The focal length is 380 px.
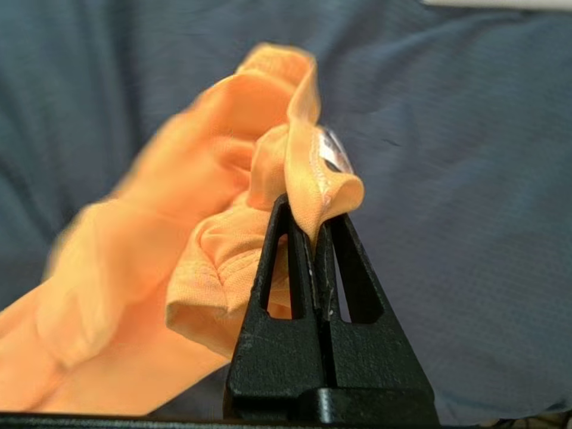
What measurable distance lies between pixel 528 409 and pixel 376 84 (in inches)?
12.96

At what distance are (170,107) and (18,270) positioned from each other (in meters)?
0.18

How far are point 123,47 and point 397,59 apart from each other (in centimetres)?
24.5

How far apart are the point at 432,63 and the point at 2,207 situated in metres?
0.39

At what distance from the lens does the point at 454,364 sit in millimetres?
340

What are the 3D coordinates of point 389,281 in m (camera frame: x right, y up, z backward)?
(0.089, -0.058, -0.333)

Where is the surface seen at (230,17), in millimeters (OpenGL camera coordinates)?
(-50, 176, -339)

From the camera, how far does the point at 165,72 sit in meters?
0.33

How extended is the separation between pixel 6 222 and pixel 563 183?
0.49 m

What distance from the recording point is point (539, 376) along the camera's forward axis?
1.154 ft

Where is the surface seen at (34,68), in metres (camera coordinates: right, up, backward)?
(-0.210, 0.122, -0.310)

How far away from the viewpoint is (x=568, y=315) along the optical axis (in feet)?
1.16

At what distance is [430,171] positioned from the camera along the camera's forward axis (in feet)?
1.14

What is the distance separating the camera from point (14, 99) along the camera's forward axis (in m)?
0.31

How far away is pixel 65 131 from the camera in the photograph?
0.31 m

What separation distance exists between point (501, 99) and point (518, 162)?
6.1 cm

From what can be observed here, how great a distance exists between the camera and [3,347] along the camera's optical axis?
0.851 feet

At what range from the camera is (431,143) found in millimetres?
350
